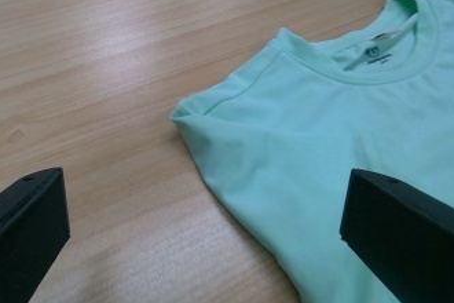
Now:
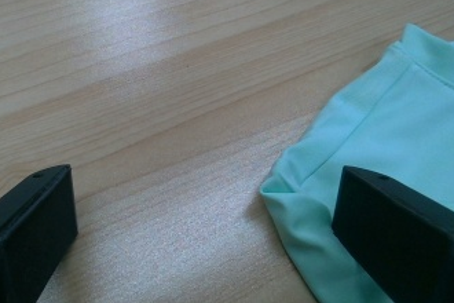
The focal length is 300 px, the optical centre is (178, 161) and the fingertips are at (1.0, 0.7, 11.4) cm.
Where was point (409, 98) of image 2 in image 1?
[278, 73]
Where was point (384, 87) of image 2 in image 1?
[263, 66]
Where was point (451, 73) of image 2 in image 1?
[306, 57]
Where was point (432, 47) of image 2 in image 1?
[294, 41]
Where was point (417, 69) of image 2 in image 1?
[284, 55]
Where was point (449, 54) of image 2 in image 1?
[303, 46]
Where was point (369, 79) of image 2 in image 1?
[253, 61]
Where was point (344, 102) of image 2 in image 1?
[237, 76]
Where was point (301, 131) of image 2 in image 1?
[205, 90]
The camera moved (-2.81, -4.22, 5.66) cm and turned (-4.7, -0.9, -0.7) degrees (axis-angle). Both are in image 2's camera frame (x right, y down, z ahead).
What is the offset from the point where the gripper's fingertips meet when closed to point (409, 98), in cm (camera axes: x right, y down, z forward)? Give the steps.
Same point in image 1: (278, 73)
Lens distortion: small
With the camera's turn undone = (278, 73) rotated by (4.7, 0.9, 0.7) degrees = (287, 46)
Shift in x = 287 - 409 = -122 px
Pixels from centre = 287 - 178 = 109 px
Depth = (focal length * move right - pixels from centre * move ahead) / shift = (300 * (-2.81) - 109 * 5.66) / (-122) = (-843 - 616.94) / (-122) = -1459.94 / (-122) = 12.0 cm
Right of the camera = (x - centre x) * depth / focal length = (409 - 178) * 12.0 / 300 = 9.2 cm
Down from the camera = (y - centre y) * depth / focal length = (98 - 161) * 12.0 / 300 = -2.5 cm
Offset = (right, down, depth) - fingertips = (9.2, -2.5, 12.0) - (1.0, 0.7, 11.4) = (8.2, -3.2, 0.6) cm
Between the fingers? no
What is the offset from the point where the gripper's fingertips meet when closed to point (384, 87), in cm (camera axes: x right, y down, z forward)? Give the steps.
Same point in image 1: (263, 66)
Lens distortion: small
With the camera's turn undone = (263, 66) rotated by (4.7, 0.9, 0.7) degrees = (272, 39)
Shift in x = 272 - 384 = -112 px
Pixels from centre = 272 - 178 = 94 px
Depth = (focal length * move right - pixels from centre * move ahead) / shift = (300 * (-2.81) - 94 * 5.66) / (-112) = (-843 - 532.04) / (-112) = -1375.04 / (-112) = 12.3 cm
Right of the camera = (x - centre x) * depth / focal length = (384 - 178) * 12.3 / 300 = 8.4 cm
Down from the camera = (y - centre y) * depth / focal length = (87 - 161) * 12.3 / 300 = -3.0 cm
Offset = (right, down, depth) - fingertips = (8.4, -3.0, 12.3) - (1.0, 0.7, 11.4) = (7.4, -3.7, 0.9) cm
Between the fingers? no
